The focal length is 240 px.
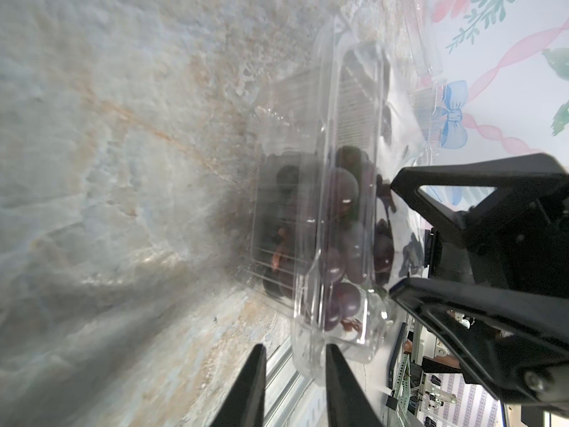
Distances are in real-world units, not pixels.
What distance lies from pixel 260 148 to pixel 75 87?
7.9 cm

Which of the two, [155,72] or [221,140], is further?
[221,140]

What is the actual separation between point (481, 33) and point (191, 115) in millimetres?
681

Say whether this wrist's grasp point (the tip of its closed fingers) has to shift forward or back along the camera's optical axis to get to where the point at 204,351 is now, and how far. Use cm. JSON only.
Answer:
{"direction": "forward", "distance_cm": 2.5}

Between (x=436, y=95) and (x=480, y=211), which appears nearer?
(x=480, y=211)

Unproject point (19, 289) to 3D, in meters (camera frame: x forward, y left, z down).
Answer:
(0.068, 0.071, 0.019)

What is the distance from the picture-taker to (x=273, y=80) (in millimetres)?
139

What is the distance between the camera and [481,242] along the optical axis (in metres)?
0.128

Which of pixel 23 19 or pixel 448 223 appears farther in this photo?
pixel 448 223

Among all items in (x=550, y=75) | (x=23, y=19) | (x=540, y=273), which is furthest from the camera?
(x=550, y=75)

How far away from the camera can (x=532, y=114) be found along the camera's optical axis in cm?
47.3

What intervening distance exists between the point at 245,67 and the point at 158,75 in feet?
0.154

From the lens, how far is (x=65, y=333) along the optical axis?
3.01 inches

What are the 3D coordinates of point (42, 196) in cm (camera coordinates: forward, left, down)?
(7.0, 6.7, -0.4)

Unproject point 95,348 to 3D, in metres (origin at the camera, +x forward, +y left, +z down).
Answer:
(0.083, 0.063, 0.043)

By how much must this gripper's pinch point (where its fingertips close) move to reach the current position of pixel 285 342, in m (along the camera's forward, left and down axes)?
(0.085, 0.004, 0.039)

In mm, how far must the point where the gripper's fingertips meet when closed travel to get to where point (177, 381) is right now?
58

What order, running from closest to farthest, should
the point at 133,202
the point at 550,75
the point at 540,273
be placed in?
the point at 133,202
the point at 540,273
the point at 550,75

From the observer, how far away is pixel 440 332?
10.3cm

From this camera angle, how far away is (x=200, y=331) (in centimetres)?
11.6

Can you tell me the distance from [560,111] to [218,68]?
0.685 m

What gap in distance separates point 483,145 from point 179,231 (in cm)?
68.4

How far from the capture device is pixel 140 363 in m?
0.095

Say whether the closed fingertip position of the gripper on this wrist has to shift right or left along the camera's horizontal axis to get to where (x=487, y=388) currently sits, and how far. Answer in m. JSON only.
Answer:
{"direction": "right", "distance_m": 0.084}

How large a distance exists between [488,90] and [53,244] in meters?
0.723

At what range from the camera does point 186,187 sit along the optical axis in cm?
10.3

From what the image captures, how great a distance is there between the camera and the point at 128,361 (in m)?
0.091
